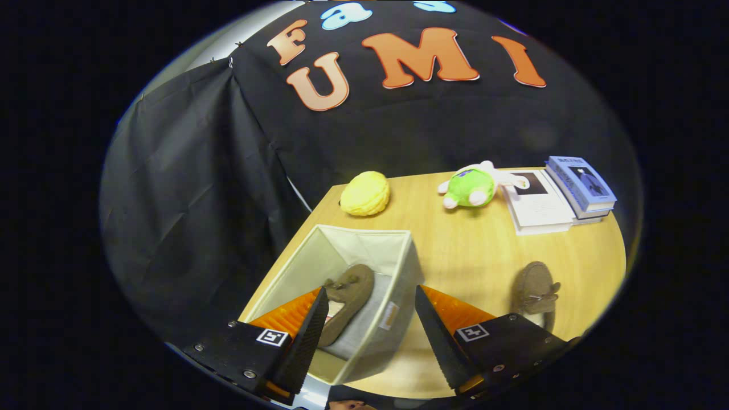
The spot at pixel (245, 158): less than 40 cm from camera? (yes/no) No.
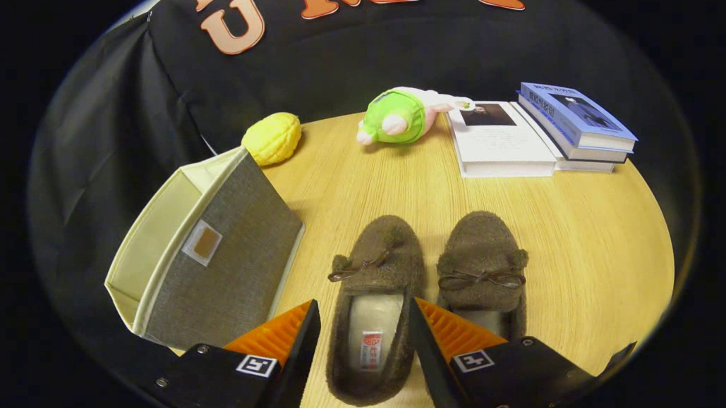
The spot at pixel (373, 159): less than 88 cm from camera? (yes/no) Yes.
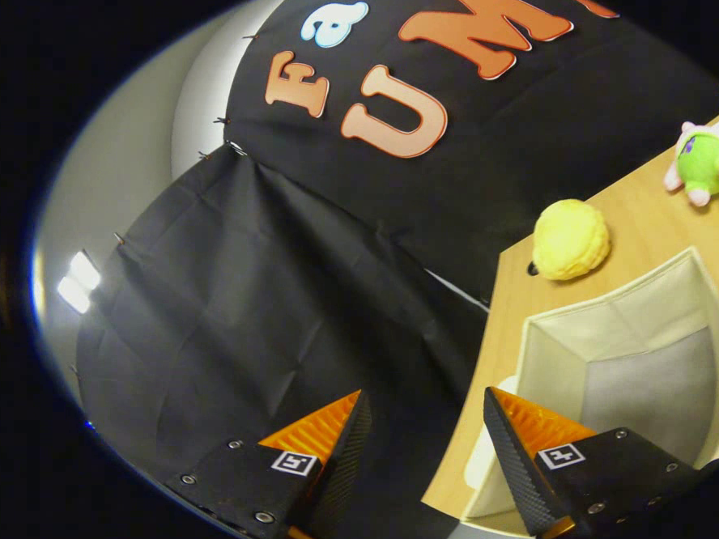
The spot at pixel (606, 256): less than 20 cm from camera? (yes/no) No.
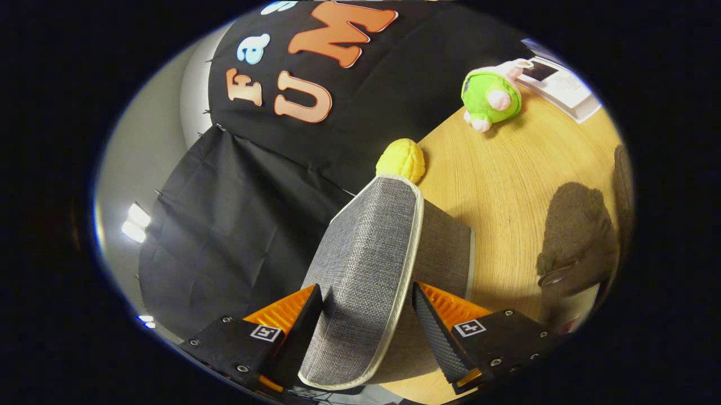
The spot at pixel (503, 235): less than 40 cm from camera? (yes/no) Yes.
